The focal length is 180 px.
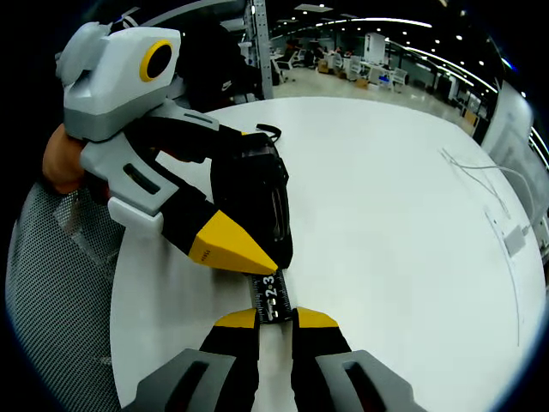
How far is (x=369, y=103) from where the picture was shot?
14.47 inches

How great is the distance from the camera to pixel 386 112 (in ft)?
1.11

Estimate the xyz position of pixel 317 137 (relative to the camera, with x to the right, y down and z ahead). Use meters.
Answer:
(0.063, -0.124, 0.253)

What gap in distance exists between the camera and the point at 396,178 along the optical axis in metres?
0.20

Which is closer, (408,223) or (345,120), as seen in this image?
(408,223)

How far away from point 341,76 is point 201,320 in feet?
15.32

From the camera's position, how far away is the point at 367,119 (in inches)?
11.68

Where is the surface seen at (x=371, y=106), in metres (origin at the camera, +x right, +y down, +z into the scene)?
(0.244, -0.286, 0.352)

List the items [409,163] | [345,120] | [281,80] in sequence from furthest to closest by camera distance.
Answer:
[281,80], [345,120], [409,163]

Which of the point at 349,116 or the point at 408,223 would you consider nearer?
the point at 408,223

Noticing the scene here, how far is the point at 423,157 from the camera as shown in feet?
0.73

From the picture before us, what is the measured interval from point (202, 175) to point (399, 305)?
0.902 feet

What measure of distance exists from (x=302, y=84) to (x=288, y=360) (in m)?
3.73

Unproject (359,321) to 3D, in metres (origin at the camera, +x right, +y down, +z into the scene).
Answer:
(0.065, 0.079, 0.114)

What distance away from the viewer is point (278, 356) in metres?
0.11

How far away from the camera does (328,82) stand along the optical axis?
9.159 feet

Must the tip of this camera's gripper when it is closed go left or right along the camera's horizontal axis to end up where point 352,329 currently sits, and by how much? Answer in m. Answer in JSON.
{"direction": "right", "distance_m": 0.054}

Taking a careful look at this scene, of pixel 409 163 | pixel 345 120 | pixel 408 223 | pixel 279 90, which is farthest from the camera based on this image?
pixel 279 90

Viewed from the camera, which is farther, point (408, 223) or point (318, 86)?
point (318, 86)

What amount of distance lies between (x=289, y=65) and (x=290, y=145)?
4.54 metres

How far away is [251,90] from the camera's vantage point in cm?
77.9

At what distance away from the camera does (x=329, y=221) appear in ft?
0.55

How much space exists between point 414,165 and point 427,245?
14.1 cm

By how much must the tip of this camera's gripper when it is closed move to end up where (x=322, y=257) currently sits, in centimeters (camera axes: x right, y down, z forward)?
(3.6, -2.9, 2.3)

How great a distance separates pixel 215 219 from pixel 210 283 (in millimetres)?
78

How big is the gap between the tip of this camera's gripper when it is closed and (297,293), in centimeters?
1.5

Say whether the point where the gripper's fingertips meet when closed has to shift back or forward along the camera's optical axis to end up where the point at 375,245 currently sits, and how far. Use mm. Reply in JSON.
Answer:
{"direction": "forward", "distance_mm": 23}
